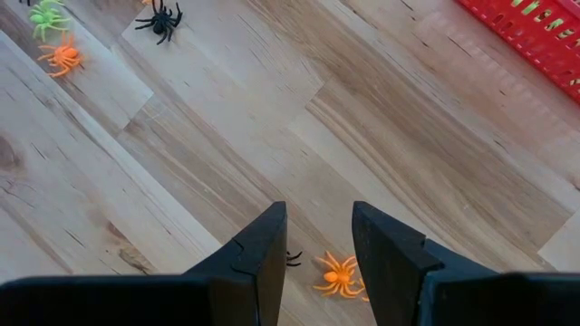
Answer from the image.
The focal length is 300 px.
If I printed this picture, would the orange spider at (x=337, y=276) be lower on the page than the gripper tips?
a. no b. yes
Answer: b
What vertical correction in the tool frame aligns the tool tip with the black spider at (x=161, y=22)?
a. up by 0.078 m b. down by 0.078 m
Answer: a
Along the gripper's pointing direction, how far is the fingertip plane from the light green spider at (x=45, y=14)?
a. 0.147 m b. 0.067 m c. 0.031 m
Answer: a
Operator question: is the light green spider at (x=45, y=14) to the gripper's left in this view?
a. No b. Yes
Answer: b
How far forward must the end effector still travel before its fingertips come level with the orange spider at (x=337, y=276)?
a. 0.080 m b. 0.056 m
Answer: b
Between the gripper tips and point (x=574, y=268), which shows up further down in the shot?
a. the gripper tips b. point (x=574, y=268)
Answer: b
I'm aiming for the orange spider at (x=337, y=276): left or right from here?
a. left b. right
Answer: b
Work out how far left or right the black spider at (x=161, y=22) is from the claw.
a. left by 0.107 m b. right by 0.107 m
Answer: a
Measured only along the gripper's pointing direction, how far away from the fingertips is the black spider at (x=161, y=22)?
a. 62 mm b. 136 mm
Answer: b
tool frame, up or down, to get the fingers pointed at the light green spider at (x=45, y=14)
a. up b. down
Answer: a
